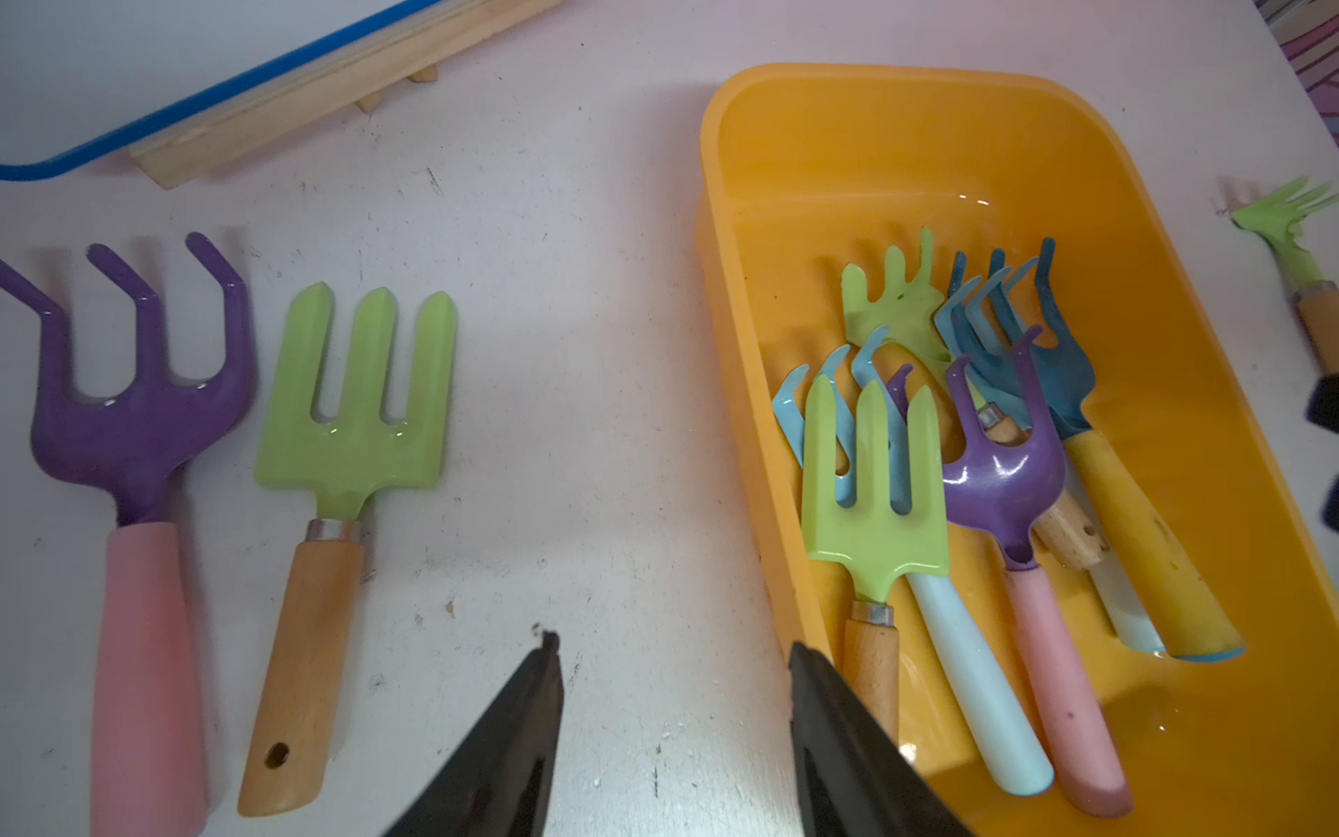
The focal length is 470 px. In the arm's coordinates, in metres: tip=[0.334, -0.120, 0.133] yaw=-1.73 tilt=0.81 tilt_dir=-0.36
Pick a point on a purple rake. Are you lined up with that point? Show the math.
Purple rake: pixel (139, 436)
Going straight down, the gripper lands at: (614, 624)
Offset right in the image ≈ -0.189 m
Offset up in the image ≈ 0.068 m
Image right, in the arm's axes = (cos(yaw), sin(yaw)) = (cos(-1.73), sin(-1.73)) = (-0.159, -0.987)
Image up, in the arm's axes = (-sin(yaw), cos(yaw)) = (0.987, -0.159)
Move = offset right * image right + offset up * image up = -0.189 * (-0.159, -0.987) + 0.068 * (0.987, -0.159) = (0.097, 0.176) m
New position = tip + move = (0.334, -0.120) + (0.097, 0.176) = (0.431, 0.056) m
Distance to move = sqrt(0.097^2 + 0.176^2) = 0.201 m
Lined up (within 0.02 m)? 0.201 >= 0.02, so no
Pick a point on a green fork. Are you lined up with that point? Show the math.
Green fork: pixel (356, 436)
Going straight down, the gripper lands at: (614, 624)
Offset right in the image ≈ -0.114 m
Offset up in the image ≈ 0.073 m
Image right, in the arm's axes = (cos(yaw), sin(yaw)) = (cos(-1.73), sin(-1.73)) = (-0.159, -0.987)
Image up, in the arm's axes = (-sin(yaw), cos(yaw)) = (0.987, -0.159)
Move = offset right * image right + offset up * image up = -0.114 * (-0.159, -0.987) + 0.073 * (0.987, -0.159) = (0.090, 0.101) m
New position = tip + move = (0.334, -0.120) + (0.090, 0.101) = (0.424, -0.019) m
Distance to move = sqrt(0.090^2 + 0.101^2) = 0.135 m
Lined up (within 0.02 m)? 0.135 >= 0.02, so no
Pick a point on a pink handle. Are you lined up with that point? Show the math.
Pink handle: pixel (1063, 679)
Going straight down, the gripper lands at: (614, 624)
Offset right in the image ≈ 0.204 m
Offset up in the image ≈ -0.024 m
Image right, in the arm's axes = (cos(yaw), sin(yaw)) = (cos(-1.73), sin(-1.73)) = (-0.159, -0.987)
Image up, in the arm's axes = (-sin(yaw), cos(yaw)) = (0.987, -0.159)
Move = offset right * image right + offset up * image up = 0.204 * (-0.159, -0.987) + (-0.024) * (0.987, -0.159) = (-0.056, -0.198) m
New position = tip + move = (0.334, -0.120) + (-0.056, -0.198) = (0.278, -0.318) m
Distance to move = sqrt((-0.056)^2 + (-0.198)^2) = 0.206 m
Lined up (within 0.02 m)? 0.206 >= 0.02, so no
